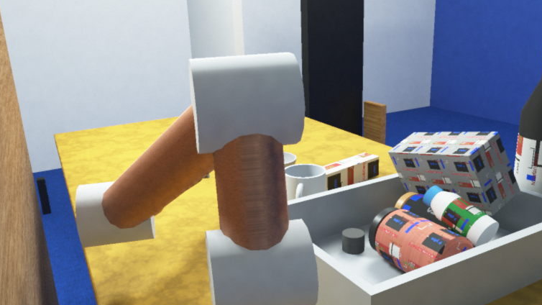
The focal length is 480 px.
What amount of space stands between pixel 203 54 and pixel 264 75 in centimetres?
190.8

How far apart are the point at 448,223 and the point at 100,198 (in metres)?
0.45

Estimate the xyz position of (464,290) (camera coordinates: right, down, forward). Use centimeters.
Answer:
(22.5, 16.1, 56.7)

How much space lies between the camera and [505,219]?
2.526 ft

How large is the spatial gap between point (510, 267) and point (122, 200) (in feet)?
1.55

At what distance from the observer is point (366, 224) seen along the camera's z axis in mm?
810

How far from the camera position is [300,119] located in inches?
15.73

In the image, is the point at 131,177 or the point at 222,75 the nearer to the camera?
the point at 222,75

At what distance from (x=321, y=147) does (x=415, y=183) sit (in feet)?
1.64

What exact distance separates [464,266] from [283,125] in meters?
0.30

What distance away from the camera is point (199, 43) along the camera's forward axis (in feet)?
7.39

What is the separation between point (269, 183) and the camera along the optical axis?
40.6cm

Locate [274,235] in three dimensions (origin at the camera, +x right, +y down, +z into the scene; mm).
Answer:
(3, 70, 410)

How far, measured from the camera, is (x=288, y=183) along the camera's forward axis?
84.2 cm

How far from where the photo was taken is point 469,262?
55.8cm

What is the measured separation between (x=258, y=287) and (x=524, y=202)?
0.52m

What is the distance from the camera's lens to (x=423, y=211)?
722 mm

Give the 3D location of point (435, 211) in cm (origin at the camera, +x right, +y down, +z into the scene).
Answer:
(22.4, 8.1, 66.5)

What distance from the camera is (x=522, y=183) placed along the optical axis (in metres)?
0.76
